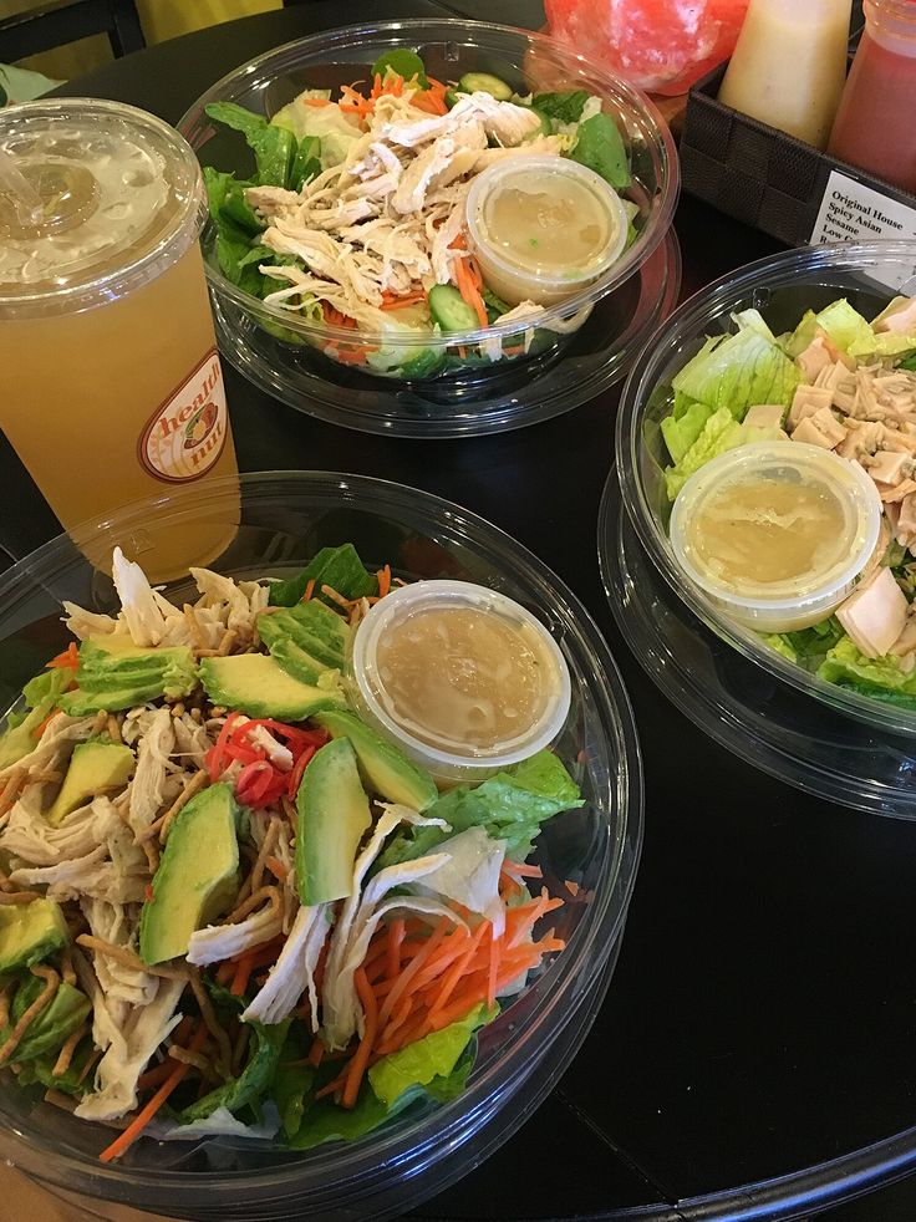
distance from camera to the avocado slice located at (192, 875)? It's 40.4 centimetres away.
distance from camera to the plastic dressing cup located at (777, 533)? It's 52.1 centimetres away.
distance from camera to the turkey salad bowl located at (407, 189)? It's 61.1 centimetres away.
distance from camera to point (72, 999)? It's 40.0 centimetres away.
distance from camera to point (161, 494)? It's 51.4 centimetres away.
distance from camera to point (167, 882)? It's 40.4 centimetres away.
